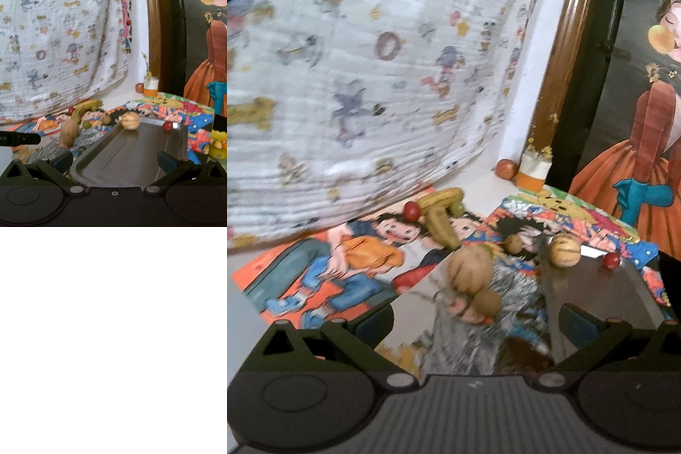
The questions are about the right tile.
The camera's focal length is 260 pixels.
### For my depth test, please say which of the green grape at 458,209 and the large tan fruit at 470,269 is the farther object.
green grape

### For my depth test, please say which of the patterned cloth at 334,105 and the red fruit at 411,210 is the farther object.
red fruit

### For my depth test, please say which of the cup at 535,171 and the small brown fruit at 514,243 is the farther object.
cup

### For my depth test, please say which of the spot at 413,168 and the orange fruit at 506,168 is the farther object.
orange fruit at 506,168

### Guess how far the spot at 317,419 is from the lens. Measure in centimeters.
3.9

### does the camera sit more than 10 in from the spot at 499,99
yes

